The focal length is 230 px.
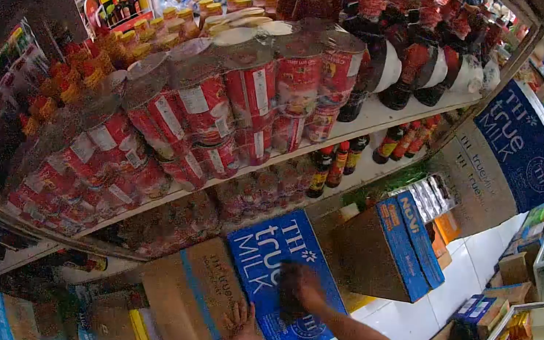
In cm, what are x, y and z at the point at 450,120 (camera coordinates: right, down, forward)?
(68.4, -20.5, 65.6)

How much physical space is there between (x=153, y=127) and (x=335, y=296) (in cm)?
64.1

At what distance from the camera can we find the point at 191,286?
0.558 meters

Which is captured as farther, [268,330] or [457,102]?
[268,330]

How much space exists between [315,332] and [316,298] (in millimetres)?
106

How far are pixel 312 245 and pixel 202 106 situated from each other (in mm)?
555

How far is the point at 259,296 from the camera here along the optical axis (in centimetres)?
56.4

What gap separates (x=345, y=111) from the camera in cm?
36.6

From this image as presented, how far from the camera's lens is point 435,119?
2.184 feet

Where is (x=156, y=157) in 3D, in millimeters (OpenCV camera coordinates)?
(-143, -16, 252)

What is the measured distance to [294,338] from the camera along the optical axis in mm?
502

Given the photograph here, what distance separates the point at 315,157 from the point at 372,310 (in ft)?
3.279

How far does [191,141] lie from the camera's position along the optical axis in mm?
241

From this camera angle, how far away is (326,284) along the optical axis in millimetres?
592

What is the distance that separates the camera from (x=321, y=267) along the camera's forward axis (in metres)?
0.617

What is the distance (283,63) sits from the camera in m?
0.202

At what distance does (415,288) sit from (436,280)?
69 millimetres

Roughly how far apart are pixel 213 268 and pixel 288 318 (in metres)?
0.261

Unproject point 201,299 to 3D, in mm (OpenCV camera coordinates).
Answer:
(-210, 363, 541)
